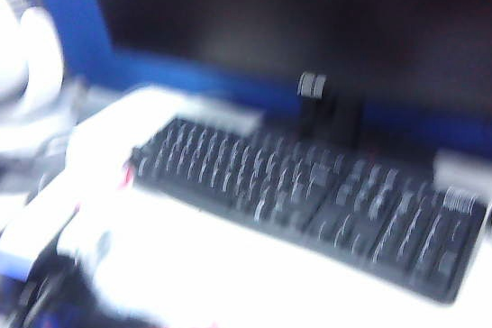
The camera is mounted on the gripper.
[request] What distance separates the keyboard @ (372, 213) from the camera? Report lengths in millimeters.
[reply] 446 mm
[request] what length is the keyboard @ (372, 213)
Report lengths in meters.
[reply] 0.430 m
